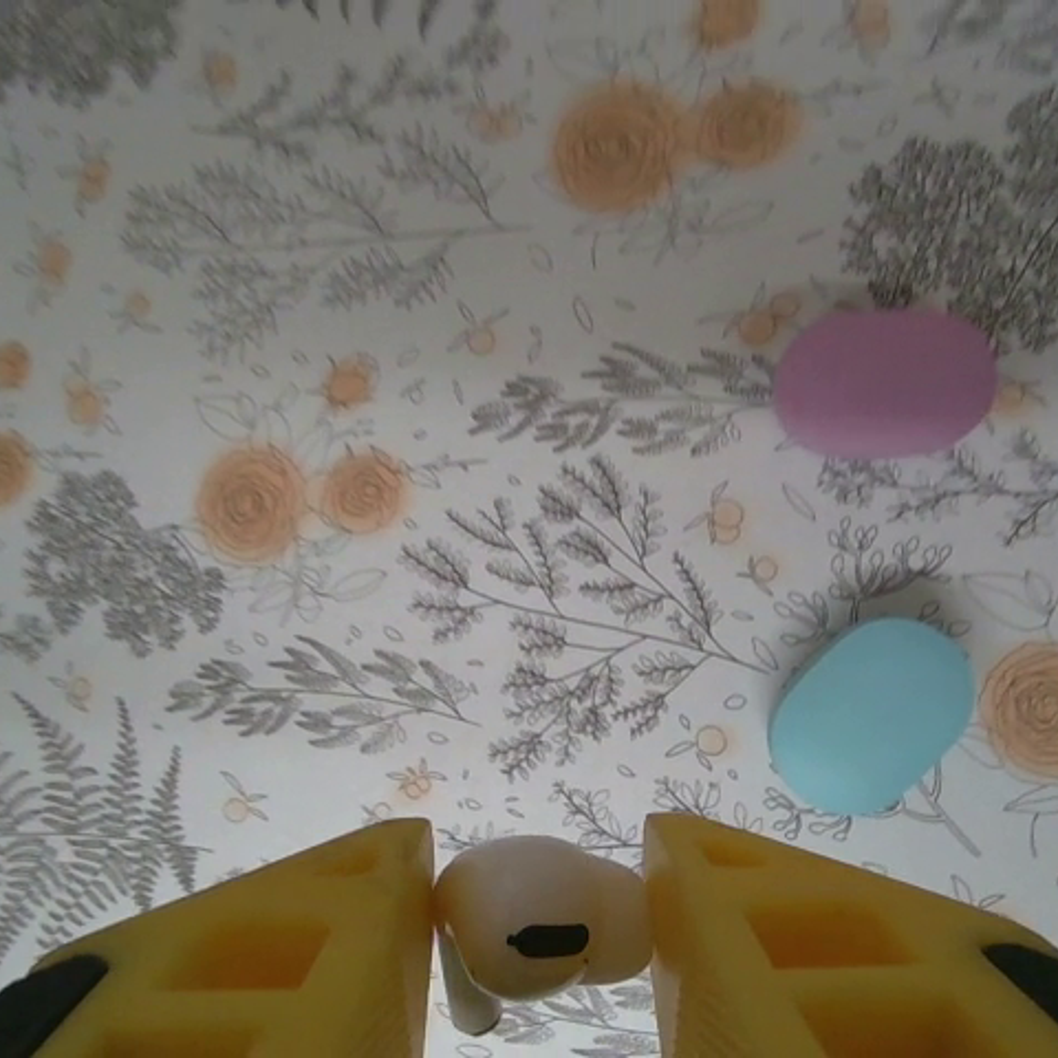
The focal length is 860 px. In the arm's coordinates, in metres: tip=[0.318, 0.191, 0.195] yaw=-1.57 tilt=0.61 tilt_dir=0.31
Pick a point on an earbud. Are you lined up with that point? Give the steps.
Earbud: pixel (538, 915)
Where the gripper would land if it went straight down: (539, 856)
Gap right in the image ≈ 0.001 m
Gap up in the image ≈ -0.003 m
Image right, in the arm's axes = (cos(yaw), sin(yaw)) = (cos(-1.57), sin(-1.57)) = (0.001, -1.000)
Image up, in the arm's axes = (-sin(yaw), cos(yaw)) = (1.000, 0.001)
Move = gap right × image right + gap up × image up = 0.001 × (0.001, -1.000) + (-0.003) × (1.000, 0.001) = (-0.003, -0.001) m
Goal = tip + move = (0.318, 0.191) + (-0.003, -0.001) = (0.315, 0.190) m
Length of the move = √((-0.003)² + (-0.001)²) = 0.003 m
Lined up (within 0.02 m)? 0.003 < 0.02, so yes
